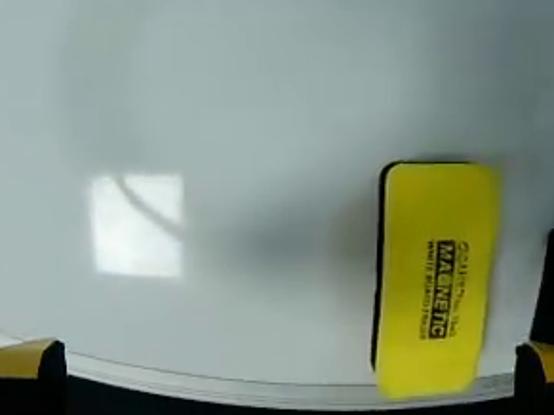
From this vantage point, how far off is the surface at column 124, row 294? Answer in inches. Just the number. 8.0
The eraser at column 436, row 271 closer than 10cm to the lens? no
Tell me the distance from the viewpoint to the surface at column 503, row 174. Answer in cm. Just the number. 17.7
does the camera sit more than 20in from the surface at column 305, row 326 no
